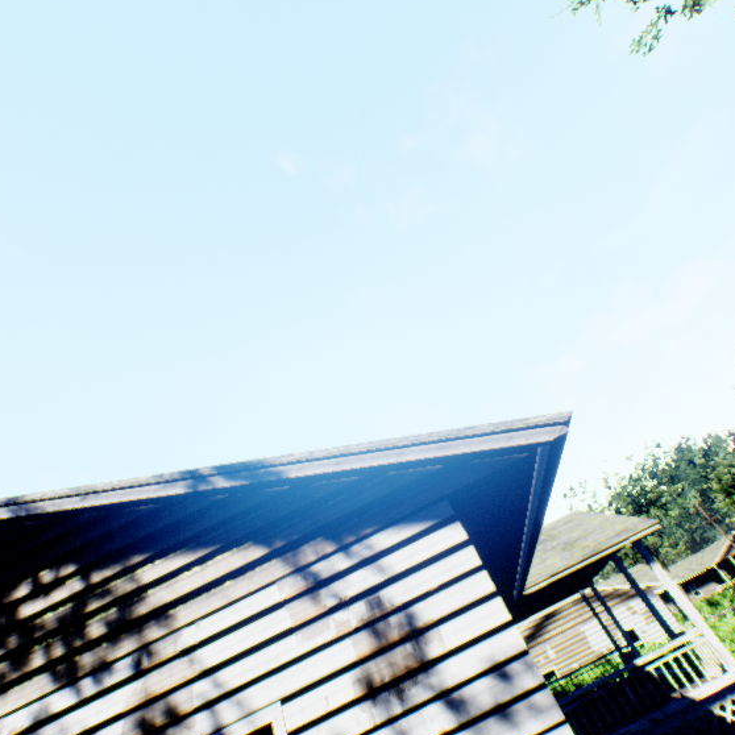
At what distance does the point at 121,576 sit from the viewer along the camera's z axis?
182 inches

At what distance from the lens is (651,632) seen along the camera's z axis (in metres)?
23.1

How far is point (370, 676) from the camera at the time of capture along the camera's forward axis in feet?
11.6

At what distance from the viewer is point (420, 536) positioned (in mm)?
4082

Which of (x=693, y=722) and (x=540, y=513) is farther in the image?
(x=693, y=722)

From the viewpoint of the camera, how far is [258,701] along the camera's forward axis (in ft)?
11.9

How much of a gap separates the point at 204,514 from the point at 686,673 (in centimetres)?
1605

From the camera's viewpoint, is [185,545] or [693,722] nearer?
[185,545]

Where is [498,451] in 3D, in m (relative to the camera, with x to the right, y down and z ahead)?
(1.23, 0.80, 3.94)

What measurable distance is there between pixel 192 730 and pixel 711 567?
83111 millimetres

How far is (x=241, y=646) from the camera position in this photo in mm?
3909

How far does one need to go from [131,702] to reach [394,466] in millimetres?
3278

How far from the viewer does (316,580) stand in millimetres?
4086

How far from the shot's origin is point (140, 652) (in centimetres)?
410

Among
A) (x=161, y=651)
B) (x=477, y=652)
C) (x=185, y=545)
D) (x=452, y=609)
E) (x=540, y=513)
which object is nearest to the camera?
(x=477, y=652)

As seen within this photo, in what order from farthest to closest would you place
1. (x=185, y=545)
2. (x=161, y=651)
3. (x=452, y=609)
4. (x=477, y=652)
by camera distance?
(x=185, y=545)
(x=161, y=651)
(x=452, y=609)
(x=477, y=652)

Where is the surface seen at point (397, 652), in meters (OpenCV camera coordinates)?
(0.26, 2.46, 3.58)

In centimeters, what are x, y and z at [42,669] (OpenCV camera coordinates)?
(-331, 310, 424)

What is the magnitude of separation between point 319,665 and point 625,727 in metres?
11.0

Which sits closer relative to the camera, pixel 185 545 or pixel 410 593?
pixel 410 593

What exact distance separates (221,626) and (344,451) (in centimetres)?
207

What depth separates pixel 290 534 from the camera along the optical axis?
4.42 metres

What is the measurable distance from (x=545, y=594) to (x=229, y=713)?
14920 mm
